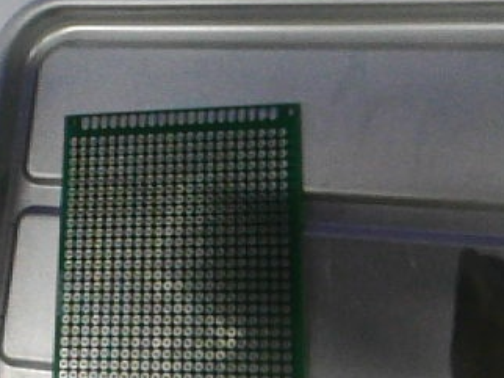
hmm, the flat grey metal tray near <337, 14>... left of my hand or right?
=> right
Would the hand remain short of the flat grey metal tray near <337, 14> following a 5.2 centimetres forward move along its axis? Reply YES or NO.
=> YES.
